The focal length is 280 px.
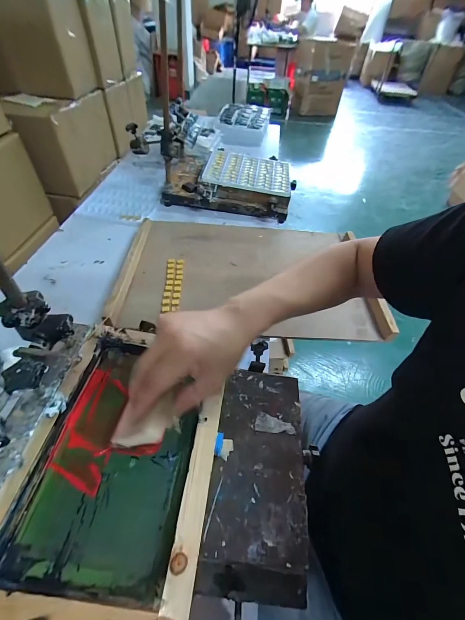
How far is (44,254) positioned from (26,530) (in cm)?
62.3

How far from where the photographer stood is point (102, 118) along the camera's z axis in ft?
4.447

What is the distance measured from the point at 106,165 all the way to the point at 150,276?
1.143m

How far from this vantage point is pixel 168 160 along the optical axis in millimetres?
814

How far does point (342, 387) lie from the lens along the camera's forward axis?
123.5cm

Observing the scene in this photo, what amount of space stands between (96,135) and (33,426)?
150.3 cm

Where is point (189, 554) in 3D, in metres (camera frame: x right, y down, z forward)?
(-0.039, 0.225, 0.260)

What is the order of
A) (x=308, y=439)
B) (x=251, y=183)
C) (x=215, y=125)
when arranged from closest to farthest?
(x=308, y=439) → (x=251, y=183) → (x=215, y=125)

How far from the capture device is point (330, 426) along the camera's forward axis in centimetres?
52.3

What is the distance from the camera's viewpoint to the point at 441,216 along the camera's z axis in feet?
0.965

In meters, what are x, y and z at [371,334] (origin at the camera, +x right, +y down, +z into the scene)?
(0.293, 0.051, 0.594)

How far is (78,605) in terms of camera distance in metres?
0.233

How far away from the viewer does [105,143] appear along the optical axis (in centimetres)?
142.0

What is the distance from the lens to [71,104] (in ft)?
3.809

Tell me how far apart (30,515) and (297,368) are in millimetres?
1105

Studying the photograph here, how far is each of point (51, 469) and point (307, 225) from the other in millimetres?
2229

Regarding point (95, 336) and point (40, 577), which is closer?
point (40, 577)

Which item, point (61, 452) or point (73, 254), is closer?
point (61, 452)

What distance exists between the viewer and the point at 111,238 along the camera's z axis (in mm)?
767

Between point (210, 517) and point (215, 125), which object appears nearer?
point (210, 517)

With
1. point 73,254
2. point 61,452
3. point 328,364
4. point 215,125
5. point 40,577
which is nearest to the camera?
point 40,577

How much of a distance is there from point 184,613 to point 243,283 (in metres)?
0.555

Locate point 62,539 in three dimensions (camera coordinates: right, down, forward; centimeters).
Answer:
(-16.8, 22.7, 27.7)
